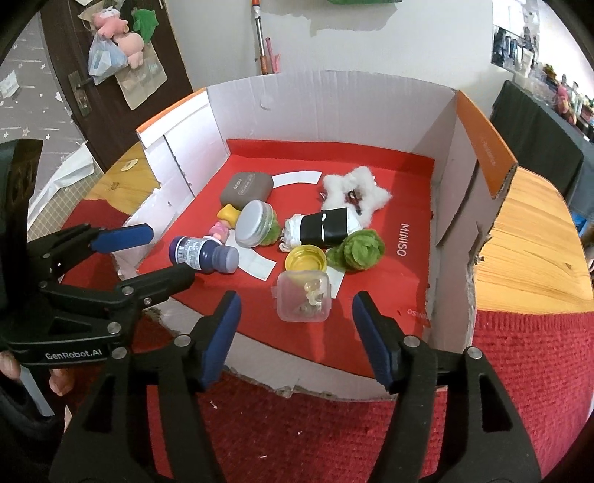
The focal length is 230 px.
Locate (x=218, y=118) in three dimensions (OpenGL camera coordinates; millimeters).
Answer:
(-97, 151, -252)

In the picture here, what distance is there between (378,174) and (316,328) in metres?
0.168

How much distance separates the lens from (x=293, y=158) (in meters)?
0.262

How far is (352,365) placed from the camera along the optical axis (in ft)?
0.398

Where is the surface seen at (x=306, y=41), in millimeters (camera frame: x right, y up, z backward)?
(59, 962, -818)

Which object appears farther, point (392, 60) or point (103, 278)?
point (392, 60)

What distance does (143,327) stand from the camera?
165 millimetres

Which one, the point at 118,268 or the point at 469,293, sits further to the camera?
the point at 118,268

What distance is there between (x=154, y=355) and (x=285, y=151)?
246 mm

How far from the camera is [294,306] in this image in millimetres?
140

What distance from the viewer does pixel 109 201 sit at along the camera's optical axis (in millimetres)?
328

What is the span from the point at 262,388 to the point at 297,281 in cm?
7.9

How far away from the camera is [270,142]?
256 millimetres

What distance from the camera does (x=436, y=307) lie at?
0.132 meters

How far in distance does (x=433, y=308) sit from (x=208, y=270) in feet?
0.561

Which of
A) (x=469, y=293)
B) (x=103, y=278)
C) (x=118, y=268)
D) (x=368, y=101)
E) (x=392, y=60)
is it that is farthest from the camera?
(x=392, y=60)

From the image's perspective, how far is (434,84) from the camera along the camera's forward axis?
13.6 centimetres

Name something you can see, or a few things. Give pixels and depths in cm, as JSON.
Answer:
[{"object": "black-and-white roll", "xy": [327, 229], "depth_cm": 17.2}, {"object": "red floor", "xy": [401, 282], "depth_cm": 15.2}, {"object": "white fluffy star", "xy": [355, 190], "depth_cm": 20.4}, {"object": "dark blue bottle", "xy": [202, 255], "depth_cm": 16.6}, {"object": "yellow lid", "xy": [306, 258], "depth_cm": 17.2}, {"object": "grey case", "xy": [245, 190], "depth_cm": 21.9}]
